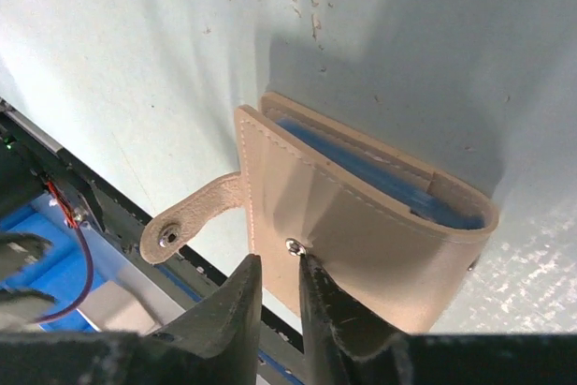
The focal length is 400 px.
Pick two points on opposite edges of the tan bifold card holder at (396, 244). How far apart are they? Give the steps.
True size ≈ 8.9 cm
Edges: (216, 179), (456, 291)
Size in the image = √((456 − 216)² + (291 − 179)²) = 265 px
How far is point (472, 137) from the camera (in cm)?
9.1
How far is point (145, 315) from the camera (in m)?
0.553
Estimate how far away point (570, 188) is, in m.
0.084
